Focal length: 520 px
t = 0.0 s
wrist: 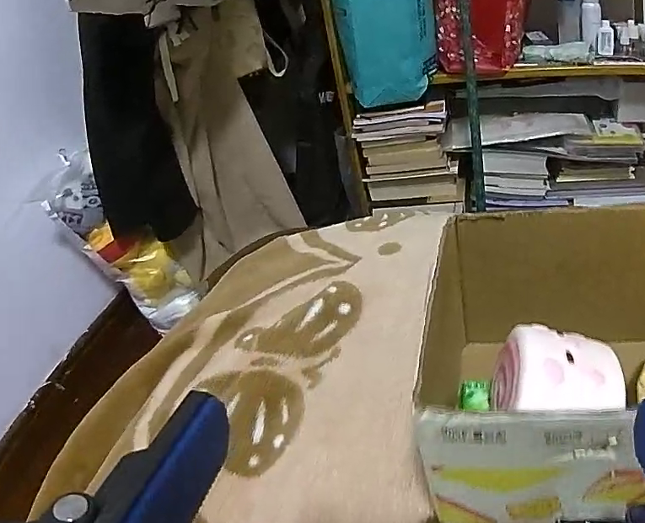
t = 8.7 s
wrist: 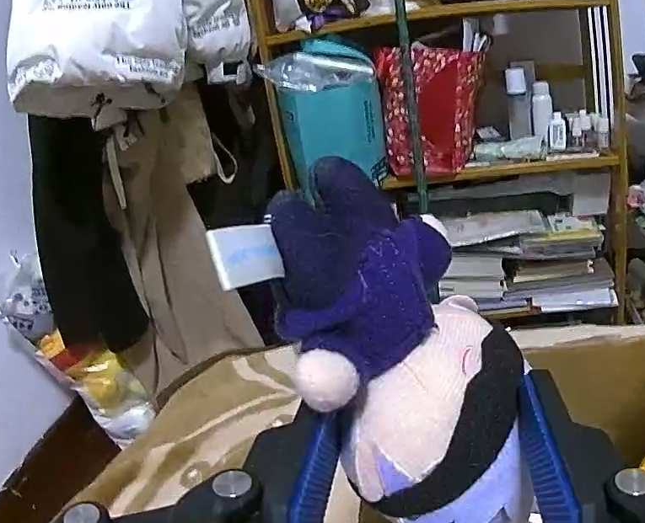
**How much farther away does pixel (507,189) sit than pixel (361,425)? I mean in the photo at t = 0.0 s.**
73.8 cm, approximately.

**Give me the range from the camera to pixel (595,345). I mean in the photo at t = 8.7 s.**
Its depth is about 24.4 cm.

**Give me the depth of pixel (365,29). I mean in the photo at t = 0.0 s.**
Roughly 90.4 cm from the viewpoint.

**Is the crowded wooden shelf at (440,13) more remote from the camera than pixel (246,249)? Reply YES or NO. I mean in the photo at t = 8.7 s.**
YES

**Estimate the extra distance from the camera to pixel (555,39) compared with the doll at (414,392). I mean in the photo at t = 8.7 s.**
Pixel (555,39) is 94.6 cm farther back.

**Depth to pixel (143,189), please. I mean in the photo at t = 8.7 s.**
Approximately 95.7 cm.

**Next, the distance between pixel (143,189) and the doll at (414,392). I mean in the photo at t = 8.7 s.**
Around 93.9 cm, point to point.

